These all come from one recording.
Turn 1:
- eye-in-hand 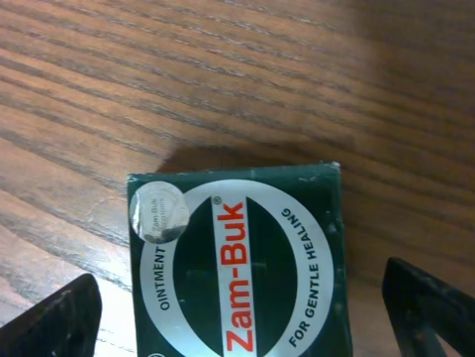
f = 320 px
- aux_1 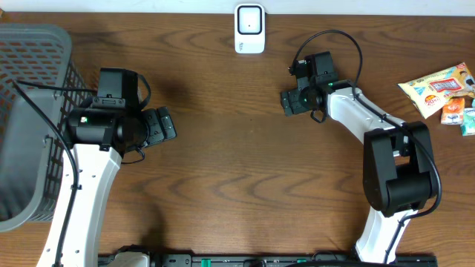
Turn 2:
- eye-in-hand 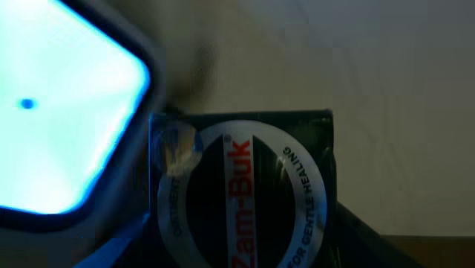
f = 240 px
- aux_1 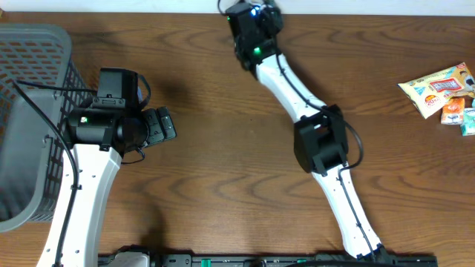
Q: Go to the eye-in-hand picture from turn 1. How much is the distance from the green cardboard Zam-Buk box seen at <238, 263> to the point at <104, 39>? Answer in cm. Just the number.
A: 9.3
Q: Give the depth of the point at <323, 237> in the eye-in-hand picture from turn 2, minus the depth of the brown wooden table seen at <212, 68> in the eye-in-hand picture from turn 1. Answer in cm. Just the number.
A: -4.2
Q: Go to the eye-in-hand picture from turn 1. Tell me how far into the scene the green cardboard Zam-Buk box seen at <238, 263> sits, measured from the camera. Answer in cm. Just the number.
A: 9.0
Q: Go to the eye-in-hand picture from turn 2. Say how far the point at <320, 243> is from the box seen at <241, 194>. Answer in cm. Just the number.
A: 2.7
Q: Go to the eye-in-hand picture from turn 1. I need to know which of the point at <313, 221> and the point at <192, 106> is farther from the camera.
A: point at <192, 106>
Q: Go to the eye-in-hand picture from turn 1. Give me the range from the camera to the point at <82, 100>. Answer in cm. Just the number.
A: 11.7
